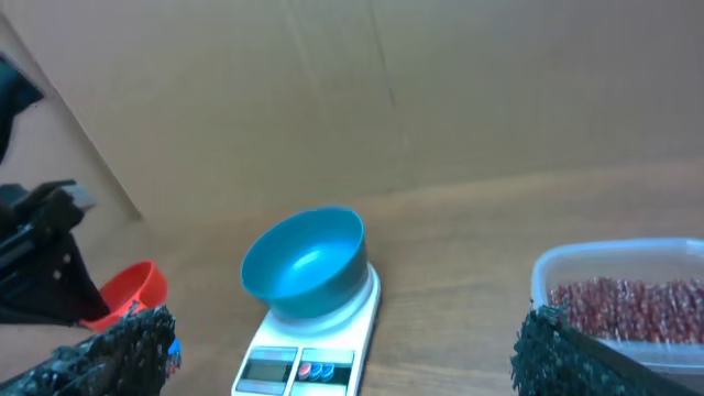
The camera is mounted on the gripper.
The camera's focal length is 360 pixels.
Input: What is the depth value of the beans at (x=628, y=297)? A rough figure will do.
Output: about 32 cm
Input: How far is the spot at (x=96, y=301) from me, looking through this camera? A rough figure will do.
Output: about 29 cm
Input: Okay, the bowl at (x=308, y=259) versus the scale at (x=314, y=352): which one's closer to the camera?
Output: the scale
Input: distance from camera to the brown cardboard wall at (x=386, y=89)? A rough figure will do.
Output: about 60 cm
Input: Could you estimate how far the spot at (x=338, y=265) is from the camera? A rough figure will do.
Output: about 50 cm
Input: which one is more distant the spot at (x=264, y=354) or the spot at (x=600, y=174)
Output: the spot at (x=600, y=174)
